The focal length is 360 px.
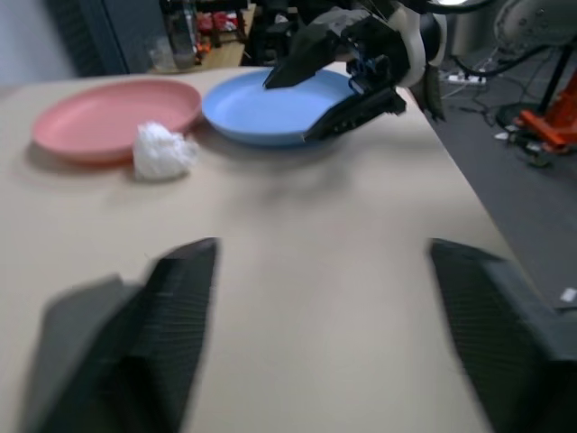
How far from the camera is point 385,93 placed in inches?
11.47

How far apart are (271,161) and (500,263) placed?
311mm

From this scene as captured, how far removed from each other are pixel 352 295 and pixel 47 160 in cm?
37.8

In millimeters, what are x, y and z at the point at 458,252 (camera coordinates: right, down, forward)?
(43, 9, 90)

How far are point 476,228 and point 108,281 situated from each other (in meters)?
0.271

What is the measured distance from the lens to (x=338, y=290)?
0.242 m

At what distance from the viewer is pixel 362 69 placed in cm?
30.0

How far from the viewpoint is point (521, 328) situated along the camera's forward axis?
6.3 centimetres

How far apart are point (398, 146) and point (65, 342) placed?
0.338 m

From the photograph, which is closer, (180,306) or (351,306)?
(180,306)

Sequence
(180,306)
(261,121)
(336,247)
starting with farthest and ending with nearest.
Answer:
1. (261,121)
2. (336,247)
3. (180,306)

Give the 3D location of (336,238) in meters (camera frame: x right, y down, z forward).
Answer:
(0.038, 0.016, 0.280)

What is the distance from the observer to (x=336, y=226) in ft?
0.954

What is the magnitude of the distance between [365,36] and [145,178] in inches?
9.74

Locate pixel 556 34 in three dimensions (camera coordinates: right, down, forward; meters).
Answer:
(0.223, -0.152, 0.292)

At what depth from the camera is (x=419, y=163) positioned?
1.162ft

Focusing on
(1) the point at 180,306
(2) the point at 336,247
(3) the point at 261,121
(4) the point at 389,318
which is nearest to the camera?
(1) the point at 180,306

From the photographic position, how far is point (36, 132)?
40.5 cm

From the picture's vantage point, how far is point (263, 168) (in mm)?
365

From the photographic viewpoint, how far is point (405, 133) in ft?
1.320

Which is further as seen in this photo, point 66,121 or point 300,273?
point 66,121

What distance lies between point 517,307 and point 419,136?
1.189ft

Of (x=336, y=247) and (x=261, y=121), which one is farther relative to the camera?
(x=261, y=121)
